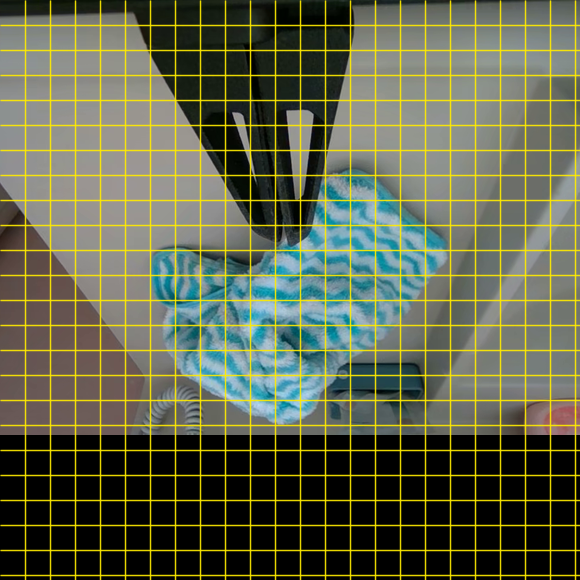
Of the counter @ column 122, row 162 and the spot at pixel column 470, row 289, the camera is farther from the spot at pixel column 470, row 289.
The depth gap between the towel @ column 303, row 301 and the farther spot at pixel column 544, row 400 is 0.14 meters.
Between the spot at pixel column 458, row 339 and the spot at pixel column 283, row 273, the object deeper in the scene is the spot at pixel column 458, row 339.
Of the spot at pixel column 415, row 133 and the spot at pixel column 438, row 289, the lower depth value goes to the spot at pixel column 415, row 133.
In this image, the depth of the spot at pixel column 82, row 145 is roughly 0.27 meters.
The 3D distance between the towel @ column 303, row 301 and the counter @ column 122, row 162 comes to 0.16 meters.
